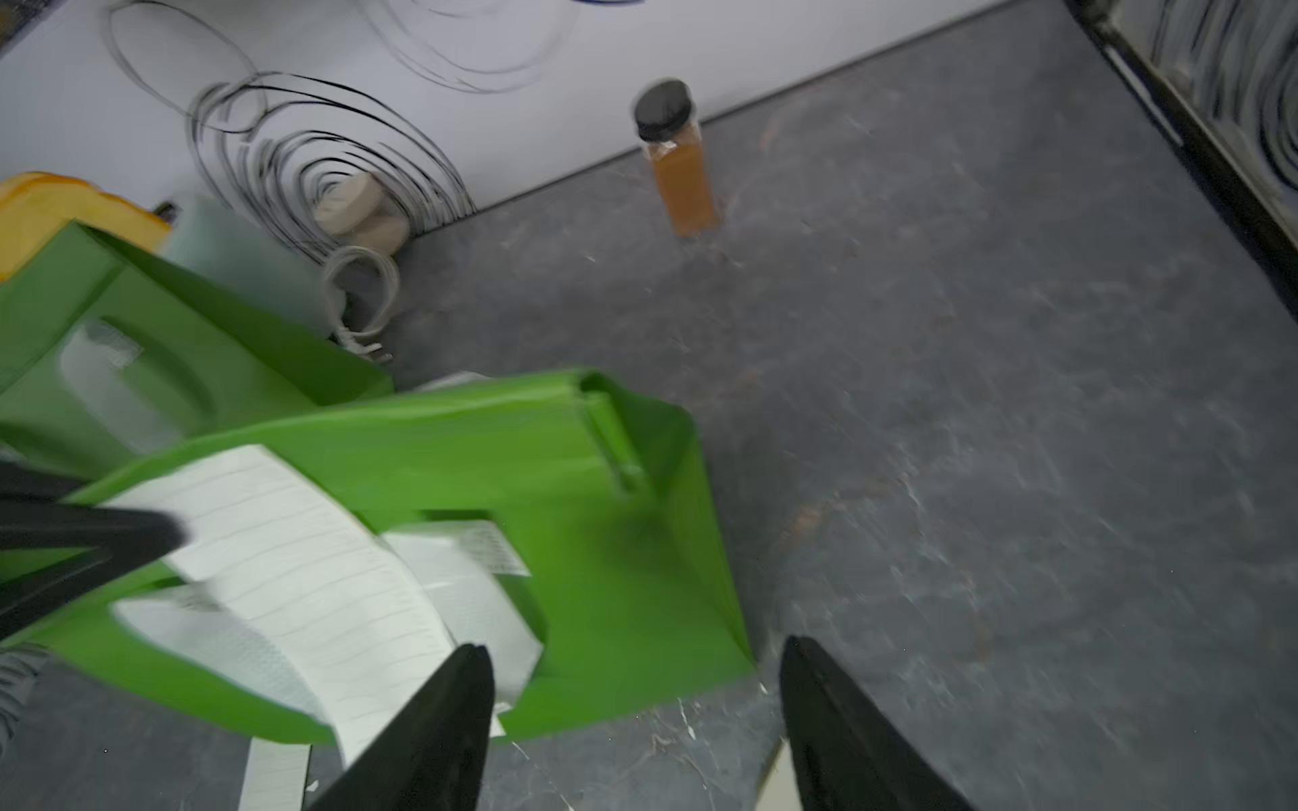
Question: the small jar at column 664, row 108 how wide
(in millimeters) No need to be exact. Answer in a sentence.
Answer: The small jar at column 664, row 108 has a width of 39 mm.

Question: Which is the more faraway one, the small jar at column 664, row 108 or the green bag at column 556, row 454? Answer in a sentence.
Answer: Ranking the small jar at column 664, row 108 and the green bag at column 556, row 454 by depth, the farther comes out as the small jar.

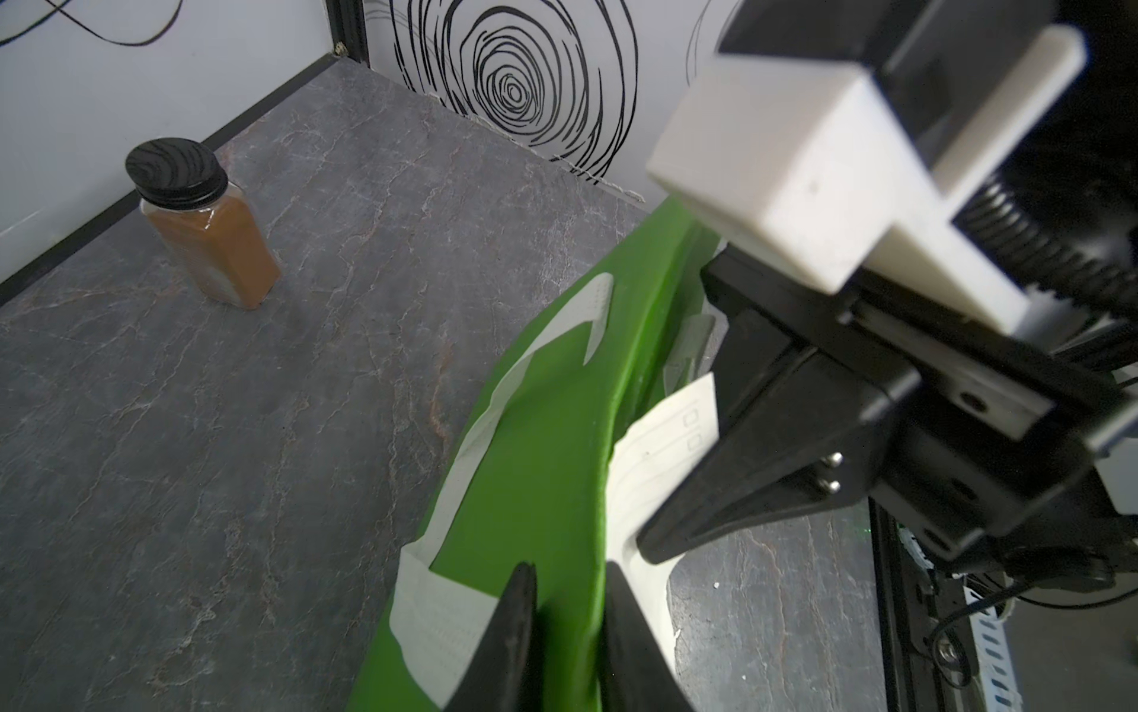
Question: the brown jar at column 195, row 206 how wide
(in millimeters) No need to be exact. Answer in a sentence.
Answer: The brown jar at column 195, row 206 has a width of 57 mm.

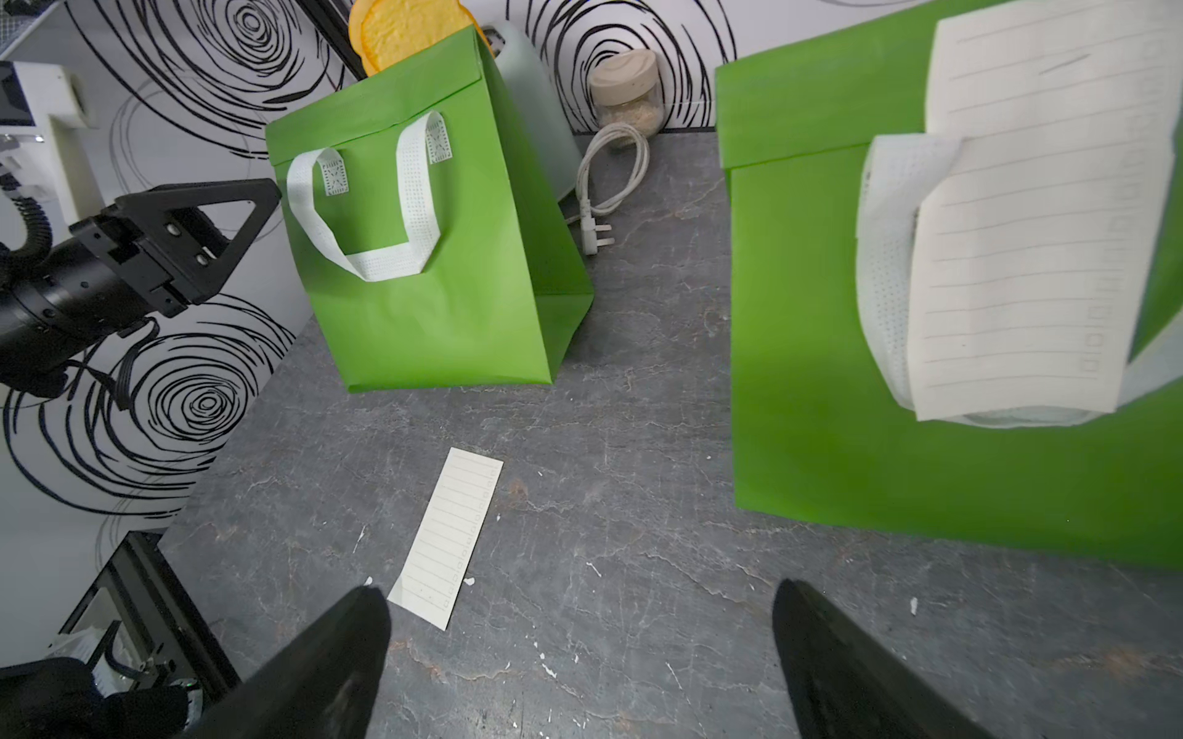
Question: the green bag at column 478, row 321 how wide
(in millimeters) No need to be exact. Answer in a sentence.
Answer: The green bag at column 478, row 321 has a width of 217 mm.

